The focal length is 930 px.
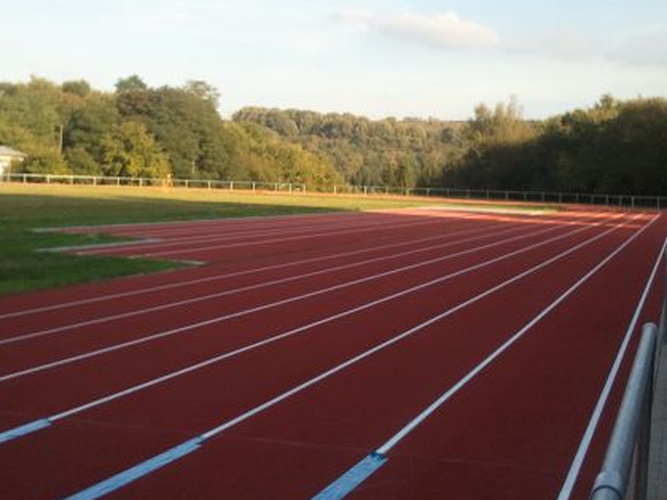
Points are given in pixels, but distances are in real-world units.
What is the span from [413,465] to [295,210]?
39.8 metres

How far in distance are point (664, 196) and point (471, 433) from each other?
225ft

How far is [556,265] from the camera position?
2194 cm

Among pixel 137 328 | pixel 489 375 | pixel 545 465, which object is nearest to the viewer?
pixel 545 465

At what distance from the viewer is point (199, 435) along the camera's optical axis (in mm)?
6954

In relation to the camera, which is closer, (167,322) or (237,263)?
(167,322)

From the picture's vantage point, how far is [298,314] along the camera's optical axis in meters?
13.2

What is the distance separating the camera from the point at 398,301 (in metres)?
14.8

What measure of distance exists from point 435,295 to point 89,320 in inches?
239

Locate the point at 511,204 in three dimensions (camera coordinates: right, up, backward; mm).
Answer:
(13557, 3447, -71219)

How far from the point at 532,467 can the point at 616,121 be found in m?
75.6

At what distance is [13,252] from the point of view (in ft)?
66.2

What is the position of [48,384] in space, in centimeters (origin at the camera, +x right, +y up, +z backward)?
(-261, -123, -850)

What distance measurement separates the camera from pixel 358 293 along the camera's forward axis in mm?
15668

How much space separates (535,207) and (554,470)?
62.5 meters

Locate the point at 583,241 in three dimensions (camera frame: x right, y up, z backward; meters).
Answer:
(8.21, 0.29, -30.81)

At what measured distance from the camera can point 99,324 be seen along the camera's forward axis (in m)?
11.9

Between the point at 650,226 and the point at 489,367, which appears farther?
the point at 650,226

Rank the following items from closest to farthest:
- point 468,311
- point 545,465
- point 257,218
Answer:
point 545,465 → point 468,311 → point 257,218

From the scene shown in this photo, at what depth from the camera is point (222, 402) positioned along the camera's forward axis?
7.98 metres

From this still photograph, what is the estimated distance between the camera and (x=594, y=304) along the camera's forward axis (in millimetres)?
15282

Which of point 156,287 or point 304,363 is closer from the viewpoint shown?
point 304,363

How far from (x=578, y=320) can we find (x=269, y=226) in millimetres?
20962
